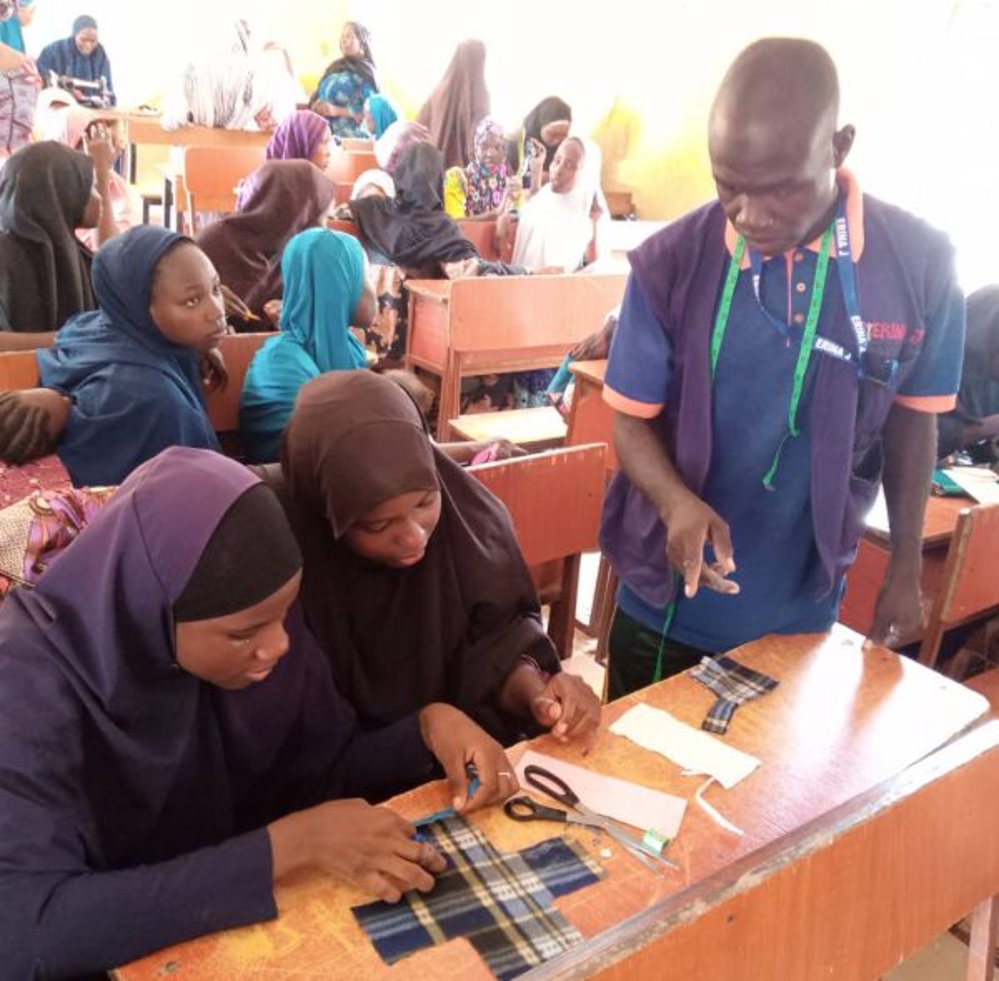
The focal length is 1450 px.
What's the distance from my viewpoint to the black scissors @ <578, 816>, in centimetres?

The depth is 151 centimetres.

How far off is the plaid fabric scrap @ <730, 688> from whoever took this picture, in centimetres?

About 173 centimetres.

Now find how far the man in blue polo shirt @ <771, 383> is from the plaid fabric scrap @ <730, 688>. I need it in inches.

It's about 15 inches.

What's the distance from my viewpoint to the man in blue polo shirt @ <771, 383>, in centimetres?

Roughly 163 centimetres from the viewpoint.

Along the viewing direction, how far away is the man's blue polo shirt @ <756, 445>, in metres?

It's roughly 1.66 metres from the lens.

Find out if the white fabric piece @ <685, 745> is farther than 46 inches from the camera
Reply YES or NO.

YES

